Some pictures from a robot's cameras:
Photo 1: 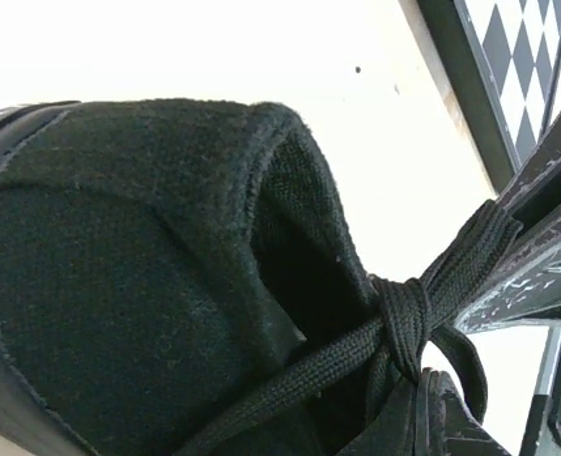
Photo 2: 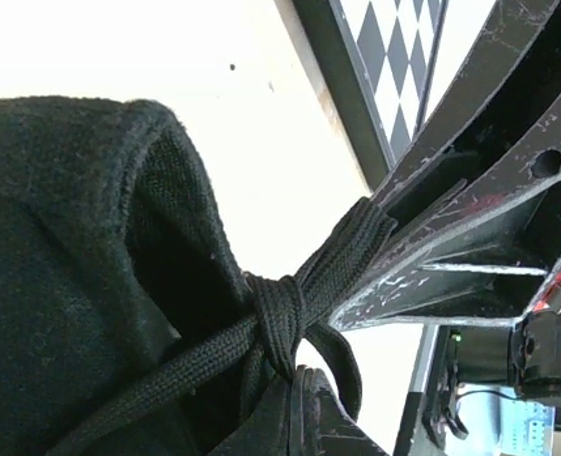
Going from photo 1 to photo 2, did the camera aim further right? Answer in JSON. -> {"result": "yes"}
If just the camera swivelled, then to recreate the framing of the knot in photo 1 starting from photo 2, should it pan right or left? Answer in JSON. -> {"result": "left"}
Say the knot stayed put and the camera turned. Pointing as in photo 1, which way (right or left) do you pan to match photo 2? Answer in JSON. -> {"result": "right"}
